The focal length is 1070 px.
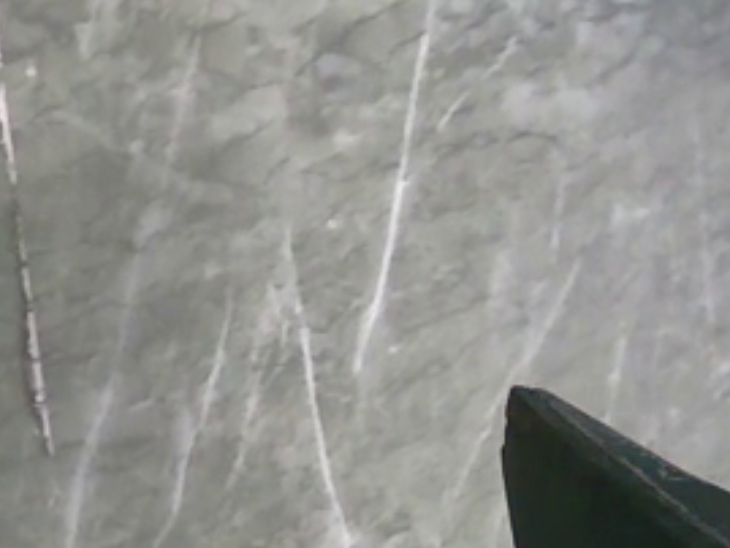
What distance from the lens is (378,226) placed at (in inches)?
12.01

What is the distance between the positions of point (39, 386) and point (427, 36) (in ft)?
0.507

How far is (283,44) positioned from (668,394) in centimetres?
22.4

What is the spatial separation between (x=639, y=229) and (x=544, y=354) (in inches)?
2.65

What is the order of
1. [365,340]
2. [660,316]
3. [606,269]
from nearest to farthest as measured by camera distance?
[365,340], [606,269], [660,316]

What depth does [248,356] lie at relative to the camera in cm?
27.5

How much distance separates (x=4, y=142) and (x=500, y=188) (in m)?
0.169

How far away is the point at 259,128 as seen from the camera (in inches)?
10.73

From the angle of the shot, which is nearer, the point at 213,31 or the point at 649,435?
the point at 213,31

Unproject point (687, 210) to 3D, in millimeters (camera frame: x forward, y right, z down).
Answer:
(421, 122, -24)

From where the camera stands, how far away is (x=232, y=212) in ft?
0.881

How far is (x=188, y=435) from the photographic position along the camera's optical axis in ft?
0.864

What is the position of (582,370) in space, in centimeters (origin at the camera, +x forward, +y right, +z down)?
(37.9, 7.4, 3.3)

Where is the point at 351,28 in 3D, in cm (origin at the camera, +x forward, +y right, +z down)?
(29.3, -0.4, -6.7)

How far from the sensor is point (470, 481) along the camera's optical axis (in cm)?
34.2

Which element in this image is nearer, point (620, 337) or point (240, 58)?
point (240, 58)

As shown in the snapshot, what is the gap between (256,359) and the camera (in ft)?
0.908

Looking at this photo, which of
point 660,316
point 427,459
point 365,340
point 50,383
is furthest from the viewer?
point 660,316

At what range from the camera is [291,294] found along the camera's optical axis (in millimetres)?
284

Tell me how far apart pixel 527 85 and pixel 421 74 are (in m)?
0.050

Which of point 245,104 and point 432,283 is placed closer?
point 245,104

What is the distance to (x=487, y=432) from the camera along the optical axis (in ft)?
1.134

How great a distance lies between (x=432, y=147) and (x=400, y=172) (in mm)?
15
